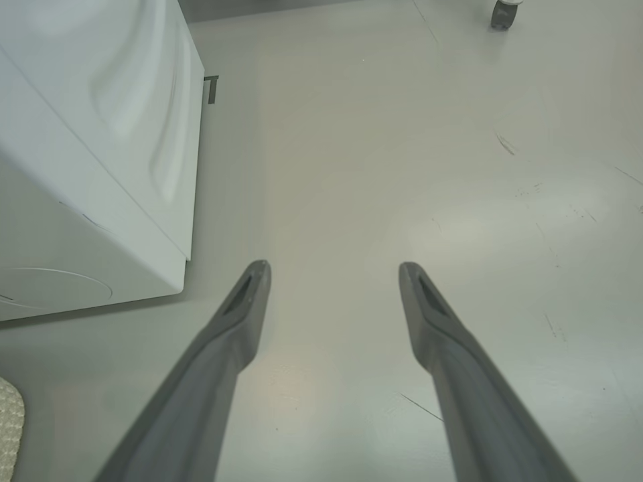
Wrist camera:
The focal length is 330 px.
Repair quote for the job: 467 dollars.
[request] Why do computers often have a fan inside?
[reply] The fan moves air over hot parts, such as the processor, to keep them from overheating.
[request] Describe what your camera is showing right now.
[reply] My two grey gripper fingers point out over a shiny, scuffed pale grey floor, with a white boxy appliance on the left and part of a cream textured object at the lower left.
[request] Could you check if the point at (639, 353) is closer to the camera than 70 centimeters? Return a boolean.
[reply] True
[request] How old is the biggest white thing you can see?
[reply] I can't tell its age.
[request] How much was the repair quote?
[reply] 467 dollars
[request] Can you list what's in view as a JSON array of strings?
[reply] ["two grey gripper fingers", "large white boxy appliance", "scuffed grey floor", "cream textured object at the edge", "dark-tipped foot or wheel at the top"]
